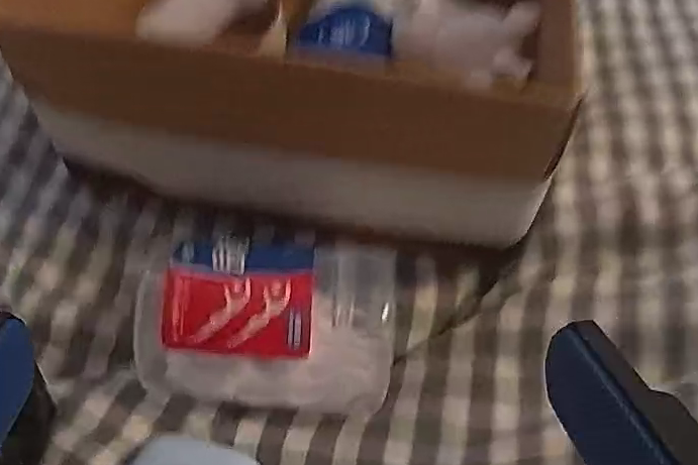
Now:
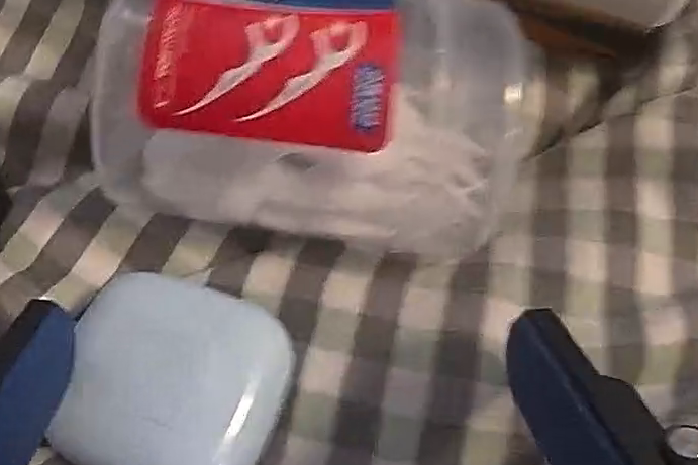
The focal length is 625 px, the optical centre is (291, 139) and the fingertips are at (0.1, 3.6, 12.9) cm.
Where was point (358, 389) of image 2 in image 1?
out of view
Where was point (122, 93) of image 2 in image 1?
[149, 325]
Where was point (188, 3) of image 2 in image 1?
[187, 277]
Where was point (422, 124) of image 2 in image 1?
[331, 339]
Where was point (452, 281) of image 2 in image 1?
[365, 430]
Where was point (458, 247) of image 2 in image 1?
[368, 408]
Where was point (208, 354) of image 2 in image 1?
out of view
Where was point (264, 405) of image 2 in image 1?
out of view
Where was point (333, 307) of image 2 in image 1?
[291, 450]
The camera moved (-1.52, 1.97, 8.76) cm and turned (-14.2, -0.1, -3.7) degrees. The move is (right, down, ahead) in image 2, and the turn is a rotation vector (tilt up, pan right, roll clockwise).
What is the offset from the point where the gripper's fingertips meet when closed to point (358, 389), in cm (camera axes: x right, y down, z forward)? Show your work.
Match in image 1: out of view, so can't triangulate
Depth by eye ≈ 12.8 cm
Right of the camera ≈ 1.4 cm
Down from the camera ≈ 5.5 cm
Offset = (right, down, depth) − fingertips = (1.4, 5.5, 12.8) − (0.1, 3.6, 12.9) = (1.3, 1.9, -0.1) cm
Between the fingers? maybe
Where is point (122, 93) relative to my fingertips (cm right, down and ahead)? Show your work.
Match in image 1: (149, 325)
Lens distortion: too large to triangulate
Depth by eye ≈ 12.3 cm
Right of the camera = (x − centre x) × depth / focal length = (122 − 291) × 12.3 / 625 = -3.3 cm
Down from the camera = (y − centre y) × depth / focal length = (93 − 139) × 12.3 / 625 = -0.9 cm
Offset = (right, down, depth) − fingertips = (-3.3, -0.9, 12.3) − (0.1, 3.6, 12.9) = (-3.4, -4.5, -0.6) cm
Between the fingers? no
